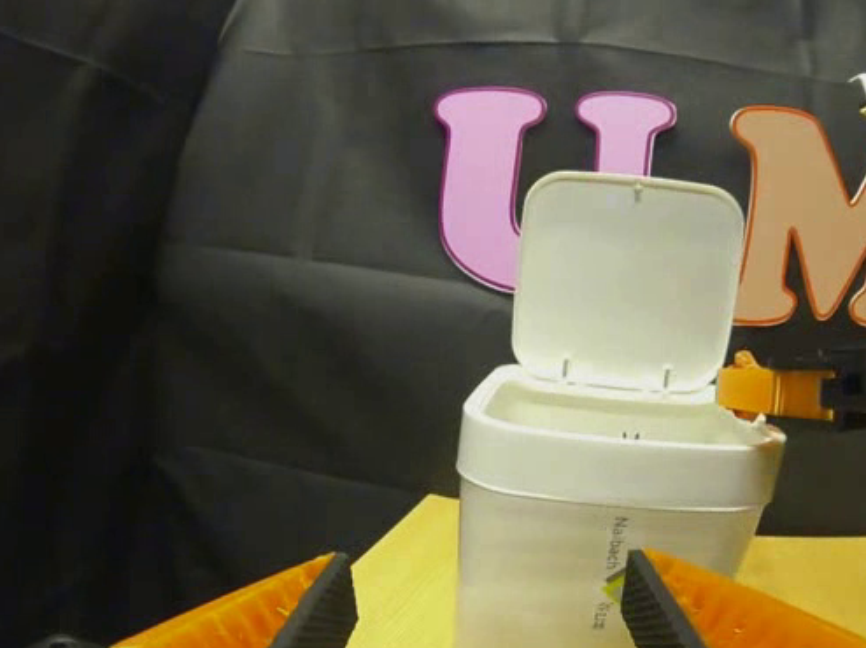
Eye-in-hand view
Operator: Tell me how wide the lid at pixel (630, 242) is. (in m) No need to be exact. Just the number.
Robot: 0.19
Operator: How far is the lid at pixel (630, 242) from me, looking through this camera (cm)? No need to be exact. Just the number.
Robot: 45
